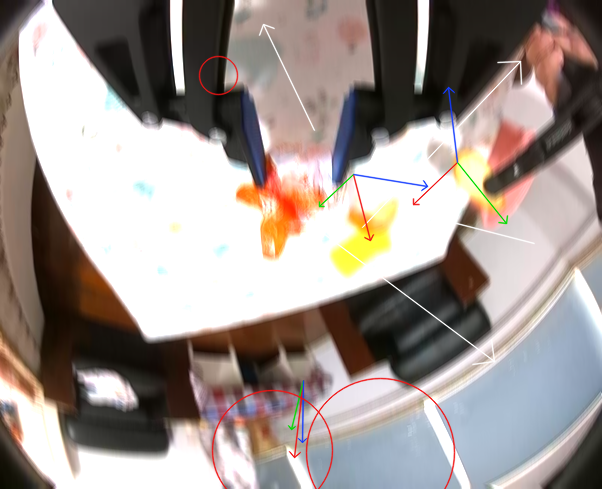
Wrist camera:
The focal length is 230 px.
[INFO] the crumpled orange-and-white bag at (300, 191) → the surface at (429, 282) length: 114.8 cm
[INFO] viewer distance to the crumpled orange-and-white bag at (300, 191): 11.7 cm
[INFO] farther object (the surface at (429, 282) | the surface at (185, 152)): The surface at (429, 282)
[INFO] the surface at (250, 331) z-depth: 147.0 cm
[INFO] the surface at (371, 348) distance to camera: 113.5 cm
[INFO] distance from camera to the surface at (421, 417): 122.9 cm
